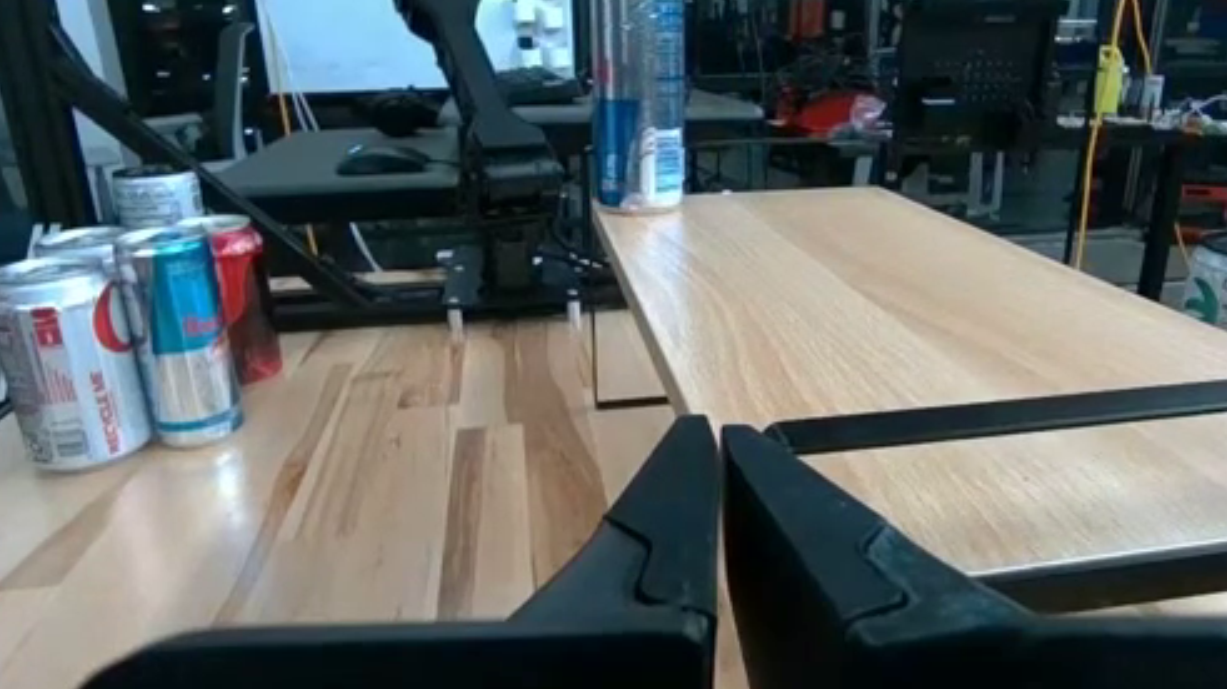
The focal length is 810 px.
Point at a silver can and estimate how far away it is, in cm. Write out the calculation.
Location: (68, 360)
Edges: (39, 261), (99, 462)
Size in the image = √((99 - 39)² + (462 - 261)²) = 210 px
Actual size ≈ 12.4 cm
Depth = focal length · actual size / size in the image = 810 · 12.4 / 210 = 47.8 cm
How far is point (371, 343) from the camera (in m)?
0.70
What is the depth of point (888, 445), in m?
0.21
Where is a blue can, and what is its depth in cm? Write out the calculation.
Location: (161, 253)
Edges: (157, 228), (206, 442)
Size in the image = √((206 - 157)² + (442 - 228)²) = 220 px
Actual size ≈ 14.0 cm
Depth = focal length · actual size / size in the image = 810 · 14.0 / 220 = 51.5 cm
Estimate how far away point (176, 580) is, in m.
0.39
